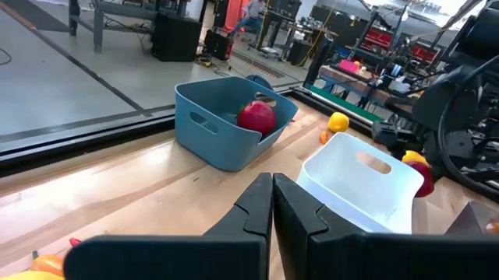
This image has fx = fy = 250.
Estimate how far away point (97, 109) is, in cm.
201.3
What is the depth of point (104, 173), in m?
0.283
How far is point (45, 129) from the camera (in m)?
1.629
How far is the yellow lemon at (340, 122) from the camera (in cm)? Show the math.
True size ≈ 4.9 cm
Edge pixels: (328, 122), (348, 122)
Size in the image = 348 - 328 = 20 px
Depth = focal length × true size / size in the image = 250 × 4.9 / 20 = 61.2 cm
